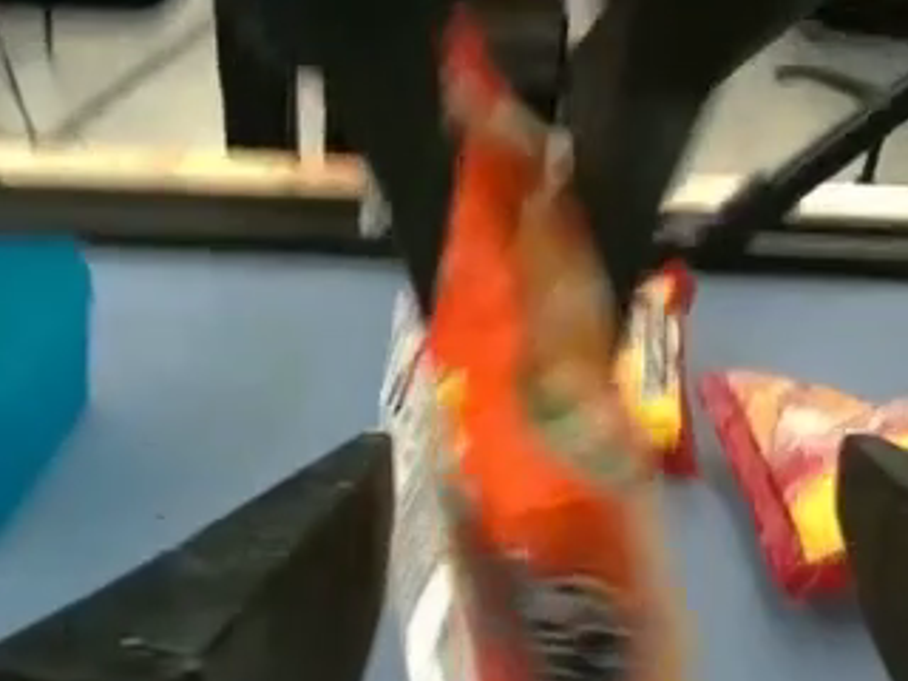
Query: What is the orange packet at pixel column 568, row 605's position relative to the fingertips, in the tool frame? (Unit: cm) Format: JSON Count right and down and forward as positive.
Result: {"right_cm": -0.6, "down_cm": 1.0, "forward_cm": -1.3}
